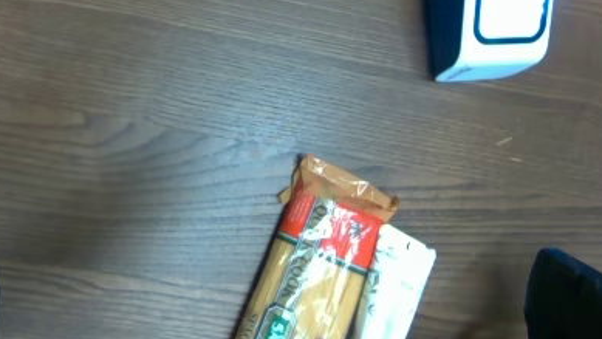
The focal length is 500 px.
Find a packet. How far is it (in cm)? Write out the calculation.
Pixel: (294, 322)
Edges: (265, 265), (357, 301)
Size in the image = √((357 − 265)² + (301 − 265)²) = 99 px
Real size ≈ 8.1 cm
Depth = focal length × real size ÷ size in the image = 500 × 8.1 ÷ 99 = 40.9 cm
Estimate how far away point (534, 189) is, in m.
0.495
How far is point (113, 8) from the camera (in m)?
0.433
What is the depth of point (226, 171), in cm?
43.6
